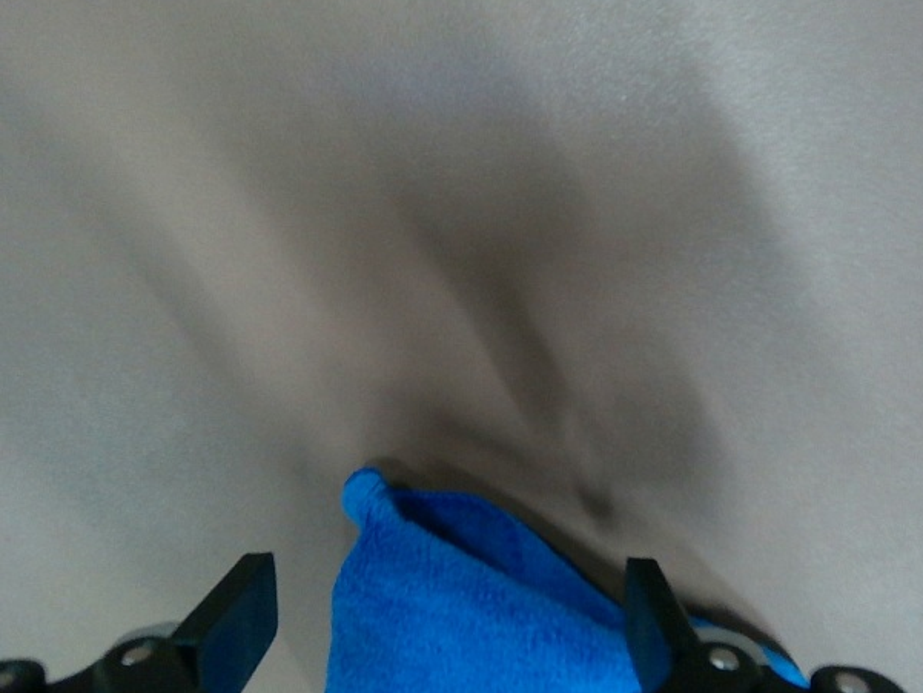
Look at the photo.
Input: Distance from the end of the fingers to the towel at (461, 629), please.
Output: 0.015 m
